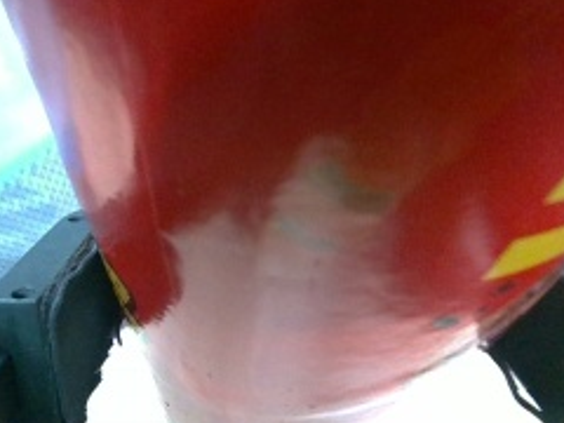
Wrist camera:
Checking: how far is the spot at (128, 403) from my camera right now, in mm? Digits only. 256
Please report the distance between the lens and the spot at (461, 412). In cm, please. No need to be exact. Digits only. 26
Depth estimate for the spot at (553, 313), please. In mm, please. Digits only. 81
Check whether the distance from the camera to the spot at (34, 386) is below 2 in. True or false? false
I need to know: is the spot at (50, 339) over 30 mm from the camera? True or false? true
